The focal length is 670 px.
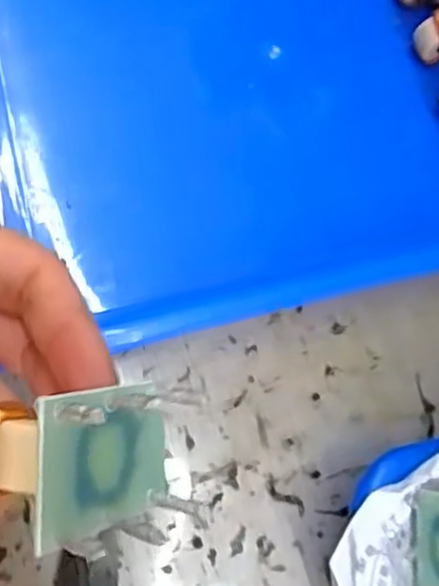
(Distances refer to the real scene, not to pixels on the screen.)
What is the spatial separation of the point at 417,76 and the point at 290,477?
0.198 metres

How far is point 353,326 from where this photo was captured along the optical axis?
0.307 meters

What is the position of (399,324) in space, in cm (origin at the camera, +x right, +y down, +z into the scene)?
(7.6, 1.2, 31.1)

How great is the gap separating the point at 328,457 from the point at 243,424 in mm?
36

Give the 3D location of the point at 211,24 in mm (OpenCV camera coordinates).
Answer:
(-4, -136, 326)

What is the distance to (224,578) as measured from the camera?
27.9cm

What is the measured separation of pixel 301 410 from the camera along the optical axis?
0.295m

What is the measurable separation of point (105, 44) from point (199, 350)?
6.17 inches

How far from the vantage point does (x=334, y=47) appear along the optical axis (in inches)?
13.19

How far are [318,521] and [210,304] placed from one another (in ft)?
0.319

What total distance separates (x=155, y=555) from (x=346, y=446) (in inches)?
3.50

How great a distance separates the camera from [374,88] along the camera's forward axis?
1.103ft

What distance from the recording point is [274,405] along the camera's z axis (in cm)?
29.4

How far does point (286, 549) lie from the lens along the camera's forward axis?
0.937 feet

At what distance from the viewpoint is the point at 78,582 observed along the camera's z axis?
266 millimetres

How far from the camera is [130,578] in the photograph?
10.70 inches

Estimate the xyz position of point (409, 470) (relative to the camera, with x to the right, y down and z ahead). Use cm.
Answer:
(6.6, 6.2, 26.8)
